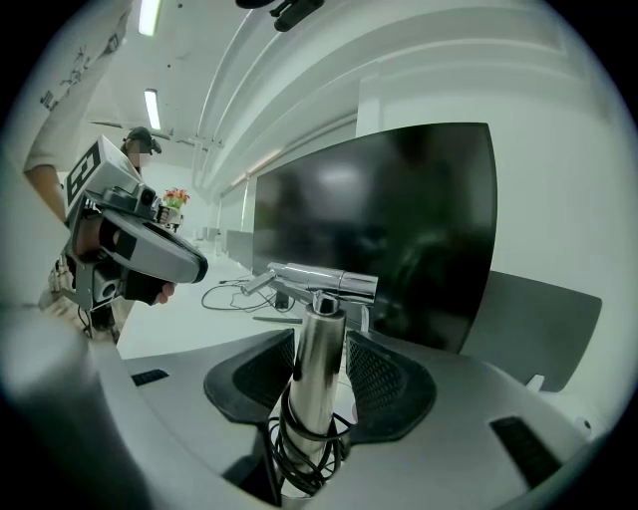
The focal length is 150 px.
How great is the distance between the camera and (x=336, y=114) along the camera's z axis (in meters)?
0.711

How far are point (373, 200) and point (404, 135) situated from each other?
11.5 centimetres

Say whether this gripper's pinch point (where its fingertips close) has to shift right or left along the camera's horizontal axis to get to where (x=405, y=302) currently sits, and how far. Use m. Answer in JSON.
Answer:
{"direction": "right", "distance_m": 0.131}

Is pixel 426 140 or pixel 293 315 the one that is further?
pixel 293 315

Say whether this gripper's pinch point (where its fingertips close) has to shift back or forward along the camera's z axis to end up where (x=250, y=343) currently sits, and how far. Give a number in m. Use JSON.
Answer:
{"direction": "back", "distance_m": 0.037}

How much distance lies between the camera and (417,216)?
0.181 m

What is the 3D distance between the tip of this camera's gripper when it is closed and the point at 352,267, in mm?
164

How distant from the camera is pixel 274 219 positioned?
410 millimetres

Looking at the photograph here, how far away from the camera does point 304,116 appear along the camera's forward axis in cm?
76.0

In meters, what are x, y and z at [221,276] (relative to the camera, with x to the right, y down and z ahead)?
(-0.537, 0.127, 0.737)

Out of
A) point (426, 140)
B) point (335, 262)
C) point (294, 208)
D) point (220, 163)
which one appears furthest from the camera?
point (220, 163)

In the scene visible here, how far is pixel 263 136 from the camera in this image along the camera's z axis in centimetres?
102.6

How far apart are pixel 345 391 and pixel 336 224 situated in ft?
0.995

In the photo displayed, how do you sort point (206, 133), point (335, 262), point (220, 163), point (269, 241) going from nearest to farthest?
point (335, 262) < point (269, 241) < point (206, 133) < point (220, 163)

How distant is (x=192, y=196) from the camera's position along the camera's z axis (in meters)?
2.772

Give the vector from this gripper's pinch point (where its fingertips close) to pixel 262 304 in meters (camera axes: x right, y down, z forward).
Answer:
(-0.205, 0.137, 0.418)

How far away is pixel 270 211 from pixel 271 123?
1162mm

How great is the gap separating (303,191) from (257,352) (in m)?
0.322

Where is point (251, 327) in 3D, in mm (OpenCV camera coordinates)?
(-192, 209, 380)

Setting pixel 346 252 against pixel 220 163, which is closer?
pixel 346 252

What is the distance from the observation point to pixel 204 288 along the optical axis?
1.827 feet

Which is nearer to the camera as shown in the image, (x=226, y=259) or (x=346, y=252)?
(x=346, y=252)

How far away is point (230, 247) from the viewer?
1.161m

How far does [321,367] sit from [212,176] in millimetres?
3268

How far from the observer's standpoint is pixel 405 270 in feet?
0.645

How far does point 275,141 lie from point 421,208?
1355mm

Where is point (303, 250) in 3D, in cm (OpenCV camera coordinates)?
(-3.6, -0.6, 33.4)
